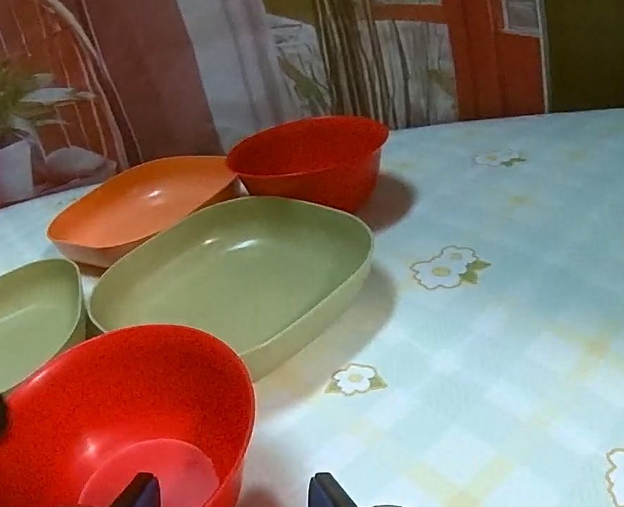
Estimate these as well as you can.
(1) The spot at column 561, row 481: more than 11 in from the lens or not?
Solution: No.
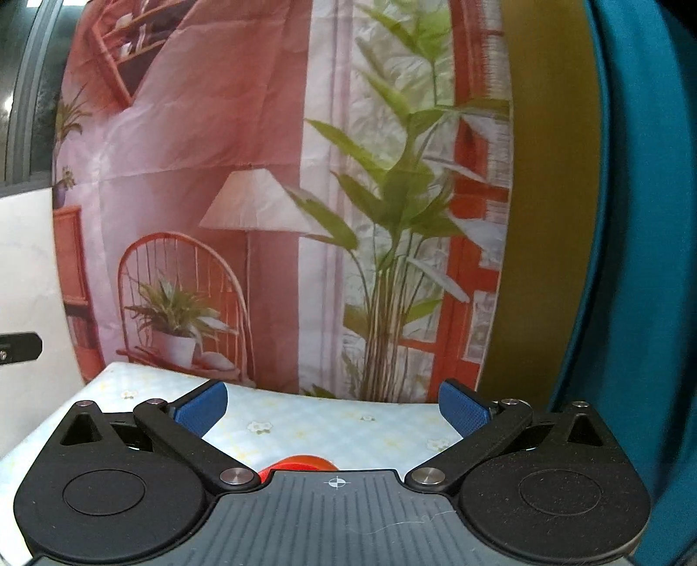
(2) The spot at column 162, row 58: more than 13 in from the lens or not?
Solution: Yes.
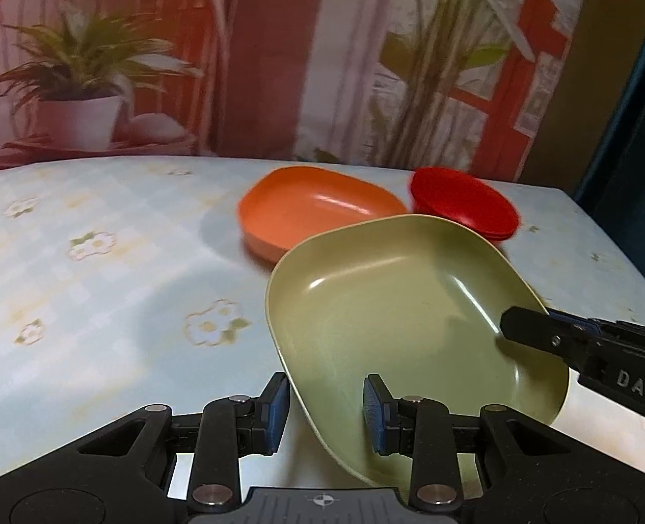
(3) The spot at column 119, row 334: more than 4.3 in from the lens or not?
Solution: Yes.
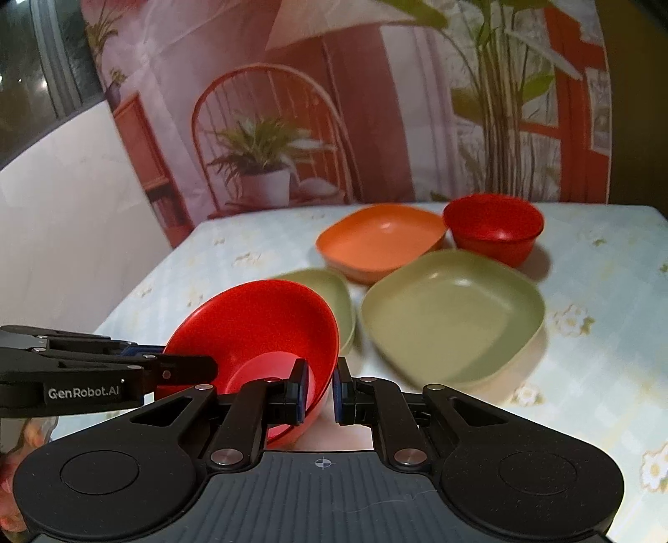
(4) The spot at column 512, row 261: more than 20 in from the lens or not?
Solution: No.
